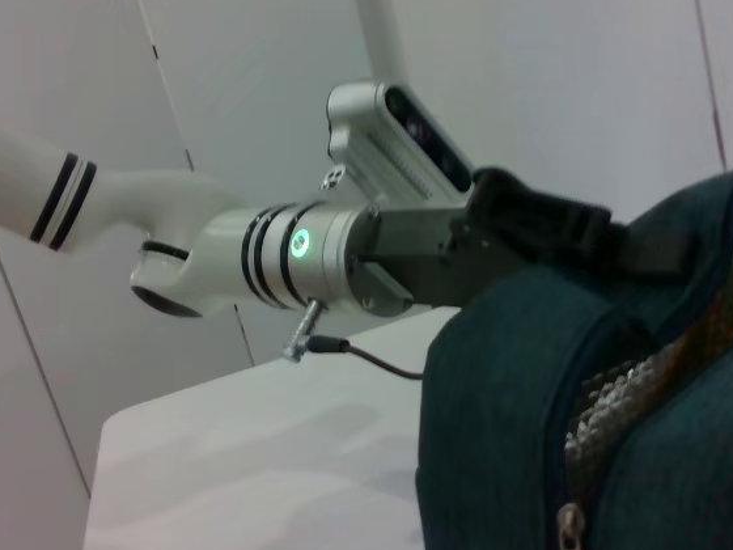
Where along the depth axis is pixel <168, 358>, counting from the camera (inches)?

63.0 inches.

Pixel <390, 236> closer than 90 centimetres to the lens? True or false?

True.

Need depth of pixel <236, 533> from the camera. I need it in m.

0.503 metres.

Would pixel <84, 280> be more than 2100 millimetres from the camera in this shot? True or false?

False.

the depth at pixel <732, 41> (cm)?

64.4 centimetres.

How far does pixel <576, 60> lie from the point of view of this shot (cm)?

85.9 centimetres.

